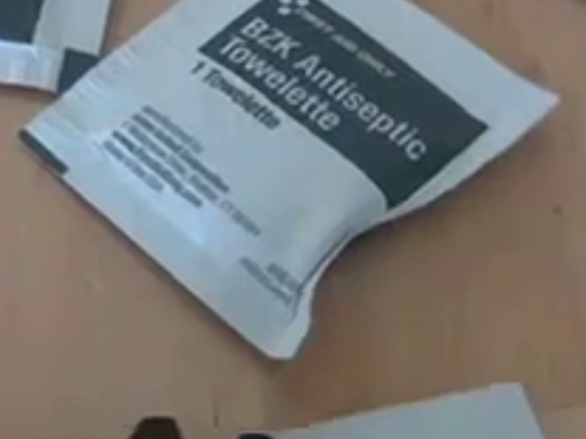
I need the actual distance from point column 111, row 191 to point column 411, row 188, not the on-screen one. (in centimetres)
4 centimeters.
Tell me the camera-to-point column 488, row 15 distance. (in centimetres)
15 centimeters.
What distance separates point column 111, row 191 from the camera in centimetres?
12 centimeters.
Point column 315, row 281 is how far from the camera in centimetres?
12 centimeters.
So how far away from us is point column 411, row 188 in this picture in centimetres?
13 centimeters.
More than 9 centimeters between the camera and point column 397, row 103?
Yes.
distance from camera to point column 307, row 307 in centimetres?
12 centimeters.
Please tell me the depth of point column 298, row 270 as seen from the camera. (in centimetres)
12 centimeters.
